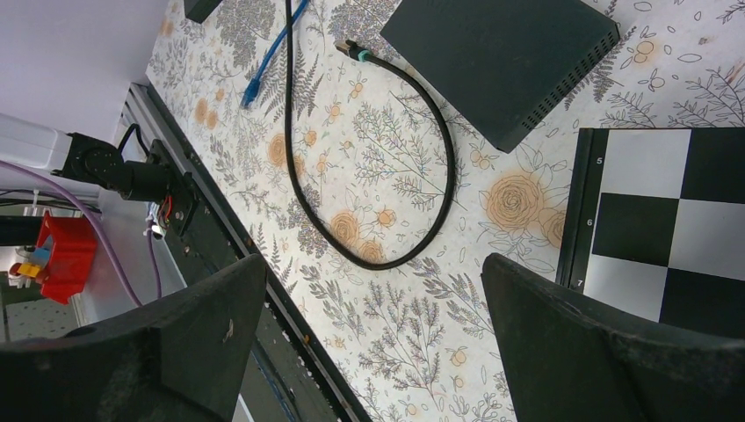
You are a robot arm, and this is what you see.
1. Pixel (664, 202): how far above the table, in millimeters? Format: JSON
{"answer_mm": 38}
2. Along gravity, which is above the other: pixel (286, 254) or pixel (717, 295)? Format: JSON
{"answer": "pixel (717, 295)"}
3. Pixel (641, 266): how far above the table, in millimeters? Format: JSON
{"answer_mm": 37}
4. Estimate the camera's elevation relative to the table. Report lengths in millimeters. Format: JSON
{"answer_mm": 282}
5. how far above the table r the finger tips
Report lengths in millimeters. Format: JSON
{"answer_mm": 165}
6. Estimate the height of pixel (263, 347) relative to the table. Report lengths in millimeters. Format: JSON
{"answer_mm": 0}
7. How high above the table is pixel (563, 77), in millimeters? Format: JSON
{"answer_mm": 24}
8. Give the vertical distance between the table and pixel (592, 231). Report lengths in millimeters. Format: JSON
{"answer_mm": 38}
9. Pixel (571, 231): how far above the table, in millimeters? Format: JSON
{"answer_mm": 38}
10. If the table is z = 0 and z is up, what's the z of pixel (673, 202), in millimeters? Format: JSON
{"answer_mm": 37}
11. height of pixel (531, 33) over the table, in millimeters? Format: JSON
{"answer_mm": 24}
